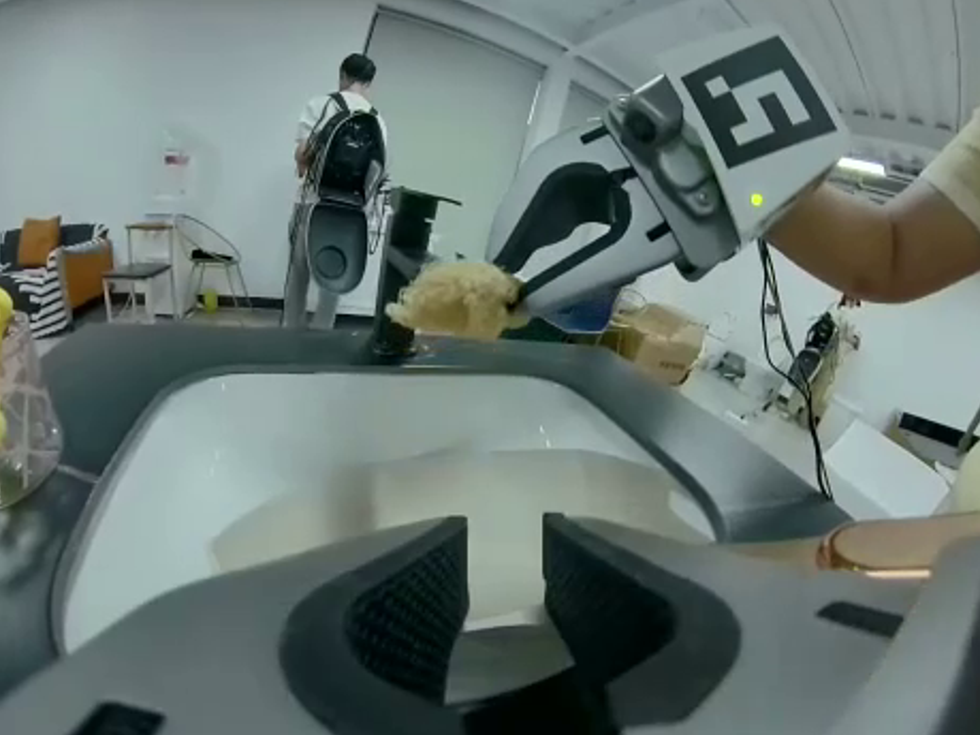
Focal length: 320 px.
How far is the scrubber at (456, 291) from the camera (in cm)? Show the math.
Actual size ≈ 3.7 cm
Opposite edges: (456, 261), (456, 336)
Apparent size = 336 - 261 = 75 px
Distance = focal length · actual size / apparent size = 320 · 3.7 / 75 = 15.8 cm
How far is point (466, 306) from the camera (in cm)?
15.3
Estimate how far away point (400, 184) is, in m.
2.460
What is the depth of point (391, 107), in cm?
213.7
